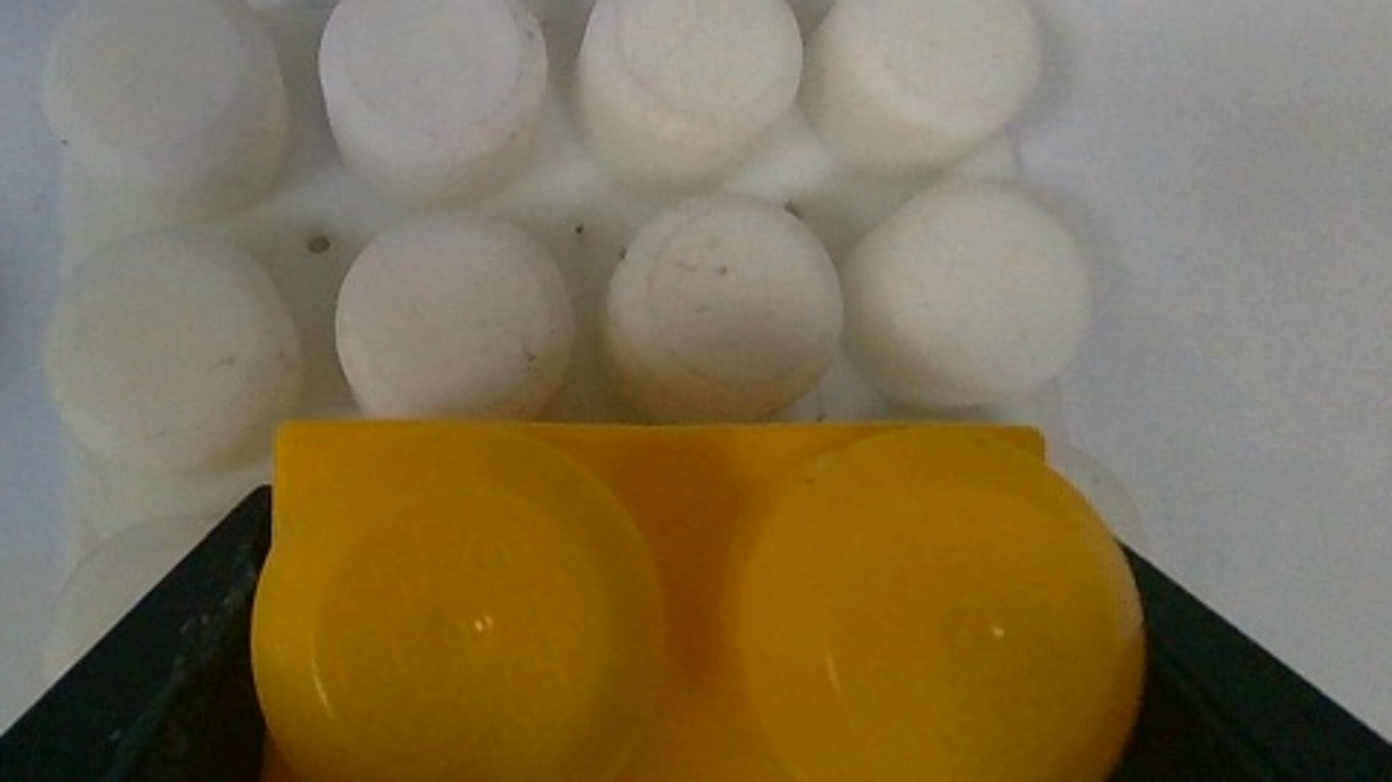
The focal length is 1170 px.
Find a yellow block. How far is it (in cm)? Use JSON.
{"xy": [526, 628], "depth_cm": 6.9}
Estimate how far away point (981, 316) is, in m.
0.14
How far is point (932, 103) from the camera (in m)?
0.14
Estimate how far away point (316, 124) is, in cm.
14.9
